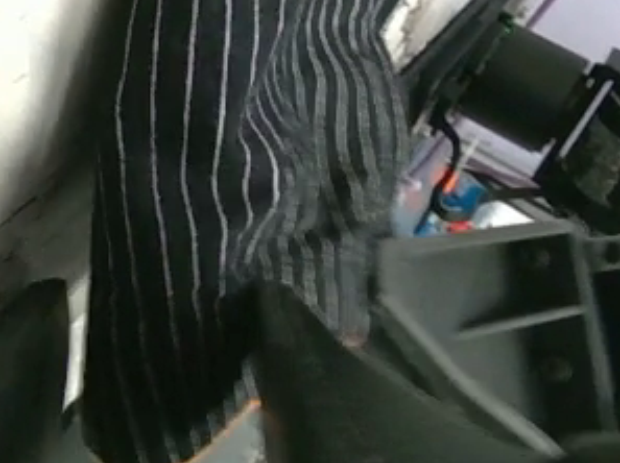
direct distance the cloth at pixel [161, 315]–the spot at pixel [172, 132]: 3 centimeters.
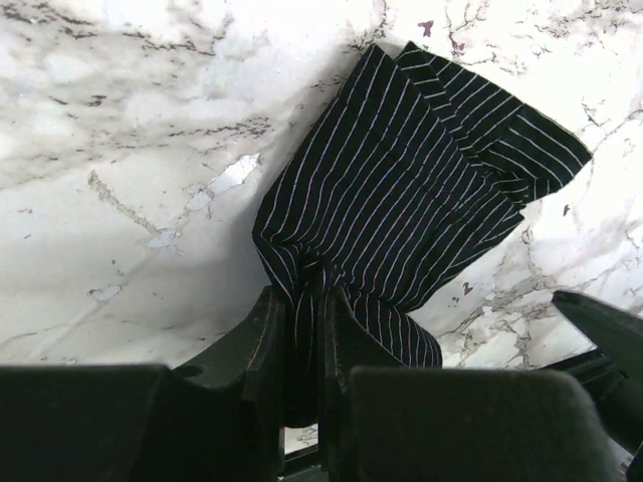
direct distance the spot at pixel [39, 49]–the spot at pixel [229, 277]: 9 centimeters.
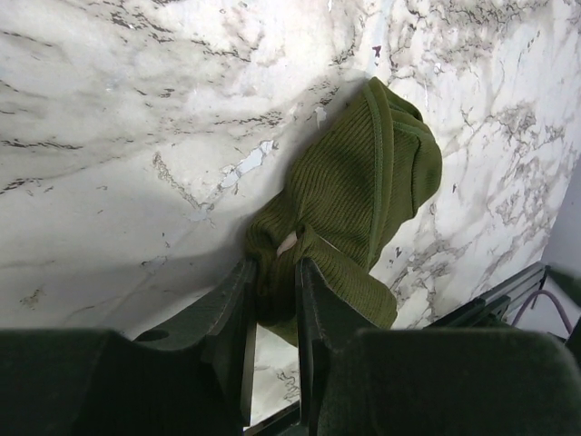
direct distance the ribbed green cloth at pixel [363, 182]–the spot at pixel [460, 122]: 15 centimeters.
